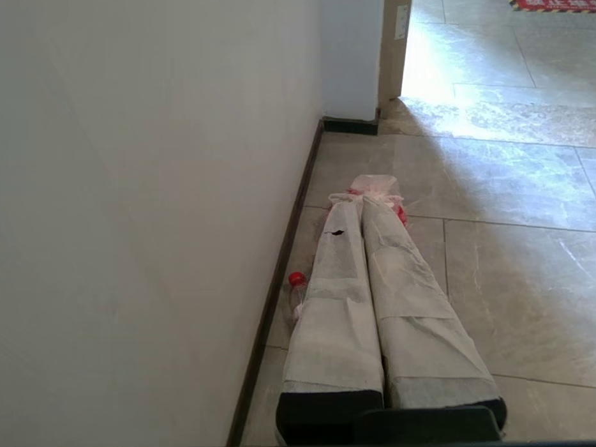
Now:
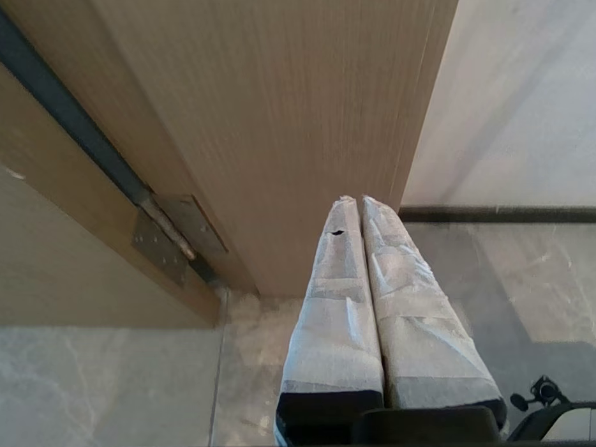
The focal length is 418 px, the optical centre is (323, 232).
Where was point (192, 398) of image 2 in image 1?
out of view
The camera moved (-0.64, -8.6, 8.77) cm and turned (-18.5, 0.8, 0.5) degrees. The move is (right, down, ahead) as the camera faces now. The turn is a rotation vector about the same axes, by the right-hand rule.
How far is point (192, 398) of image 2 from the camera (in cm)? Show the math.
In image 1: out of view, so can't triangulate
Estimated depth ≈ 64.5 cm
